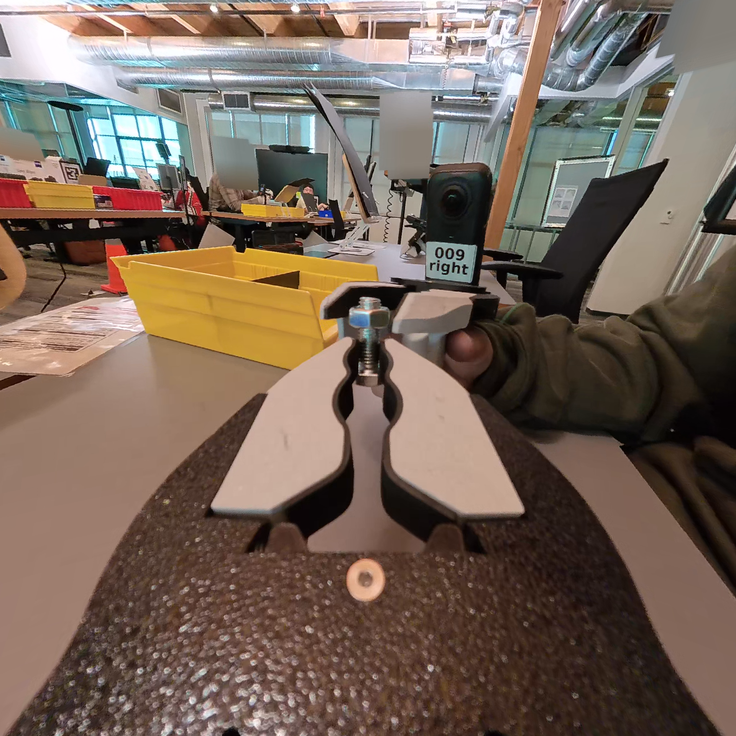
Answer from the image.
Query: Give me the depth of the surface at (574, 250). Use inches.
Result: 44.3 inches
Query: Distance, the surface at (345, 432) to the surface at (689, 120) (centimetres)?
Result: 458.0 centimetres
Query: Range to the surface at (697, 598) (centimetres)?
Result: 17.3 centimetres
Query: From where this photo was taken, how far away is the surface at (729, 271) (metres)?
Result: 0.259 metres
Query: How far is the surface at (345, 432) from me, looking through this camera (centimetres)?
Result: 8.1 centimetres
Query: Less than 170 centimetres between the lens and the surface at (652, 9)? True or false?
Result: false
